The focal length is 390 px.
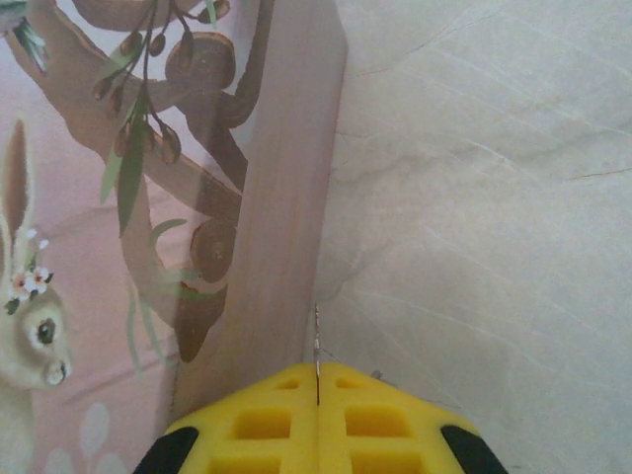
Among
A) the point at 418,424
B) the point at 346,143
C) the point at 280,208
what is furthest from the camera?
the point at 346,143

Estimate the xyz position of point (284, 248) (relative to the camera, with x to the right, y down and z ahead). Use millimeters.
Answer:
(-8, 3, 111)

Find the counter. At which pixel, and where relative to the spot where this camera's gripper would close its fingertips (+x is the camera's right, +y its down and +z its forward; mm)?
[474, 197], offset (55, -49, 42)

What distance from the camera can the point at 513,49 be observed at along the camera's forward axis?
0.136 m

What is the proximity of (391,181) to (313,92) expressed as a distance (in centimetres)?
4.5

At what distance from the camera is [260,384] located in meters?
0.080

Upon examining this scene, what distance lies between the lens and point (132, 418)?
66 millimetres

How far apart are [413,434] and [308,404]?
0.063 ft

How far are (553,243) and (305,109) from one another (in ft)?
0.298

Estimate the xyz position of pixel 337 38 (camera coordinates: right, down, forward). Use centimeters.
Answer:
(0.9, -7.2, 13.8)

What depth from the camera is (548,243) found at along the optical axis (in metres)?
0.126

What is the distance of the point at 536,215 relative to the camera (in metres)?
0.128

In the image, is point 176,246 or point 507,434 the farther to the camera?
point 507,434

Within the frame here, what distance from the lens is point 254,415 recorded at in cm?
7.2

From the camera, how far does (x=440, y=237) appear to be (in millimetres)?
136

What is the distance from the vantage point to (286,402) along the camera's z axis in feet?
0.238

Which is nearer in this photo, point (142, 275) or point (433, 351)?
point (142, 275)

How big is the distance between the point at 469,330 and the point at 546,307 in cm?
2.5
